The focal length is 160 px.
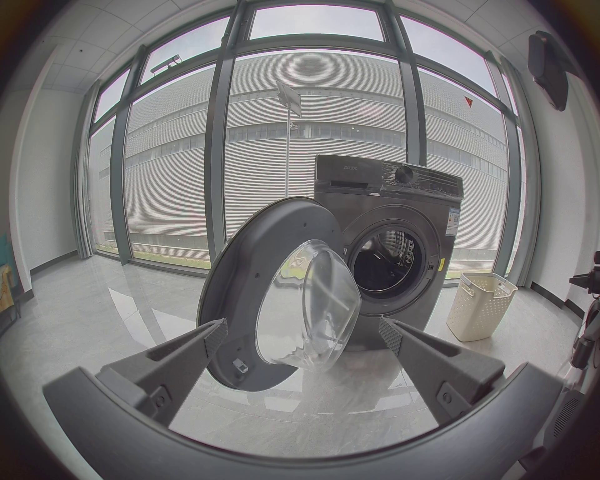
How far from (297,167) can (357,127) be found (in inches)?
21.16

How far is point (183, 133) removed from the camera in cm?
106.3

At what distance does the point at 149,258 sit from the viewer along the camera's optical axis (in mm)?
1427

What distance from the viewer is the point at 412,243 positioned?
1.784 ft

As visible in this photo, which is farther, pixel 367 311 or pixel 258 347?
pixel 367 311

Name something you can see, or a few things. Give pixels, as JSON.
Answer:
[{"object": "machine", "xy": [387, 251]}]

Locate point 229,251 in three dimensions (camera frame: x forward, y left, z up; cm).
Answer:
(19.9, 8.9, -1.5)

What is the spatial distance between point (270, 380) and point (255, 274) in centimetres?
25.5

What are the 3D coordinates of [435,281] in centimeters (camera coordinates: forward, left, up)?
(53.9, -56.2, -17.2)

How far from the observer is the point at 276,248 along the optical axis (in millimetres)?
239

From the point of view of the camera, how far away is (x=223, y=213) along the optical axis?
1215 millimetres

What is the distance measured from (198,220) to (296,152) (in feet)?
3.21

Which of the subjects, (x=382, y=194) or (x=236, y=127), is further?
(x=236, y=127)

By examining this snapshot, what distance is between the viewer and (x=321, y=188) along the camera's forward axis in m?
0.49

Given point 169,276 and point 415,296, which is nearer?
point 415,296

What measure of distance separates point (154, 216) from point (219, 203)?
34.27 inches

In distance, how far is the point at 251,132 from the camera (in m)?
1.06

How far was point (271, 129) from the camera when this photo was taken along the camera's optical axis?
3.419 feet
